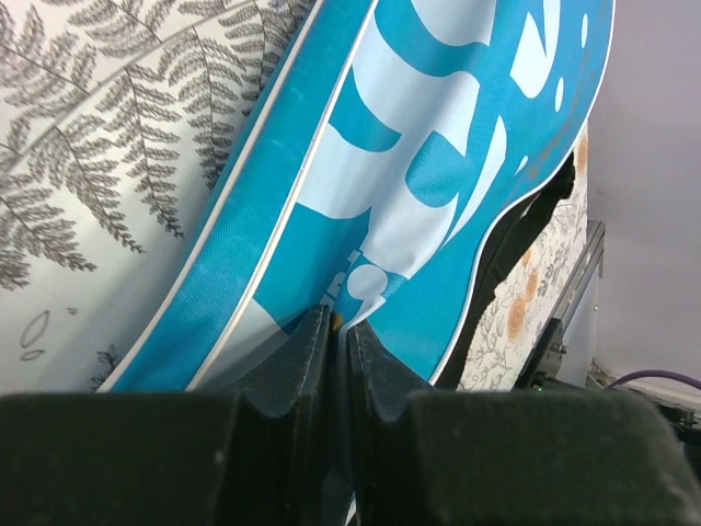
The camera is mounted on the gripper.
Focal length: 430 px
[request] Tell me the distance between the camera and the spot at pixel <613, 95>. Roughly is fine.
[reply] 47cm
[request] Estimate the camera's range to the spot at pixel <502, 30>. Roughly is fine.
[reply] 16cm
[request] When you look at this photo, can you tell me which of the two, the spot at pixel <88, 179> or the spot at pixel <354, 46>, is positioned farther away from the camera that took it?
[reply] The spot at pixel <354, 46>
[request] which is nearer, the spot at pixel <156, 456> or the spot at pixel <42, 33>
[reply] The spot at pixel <156, 456>
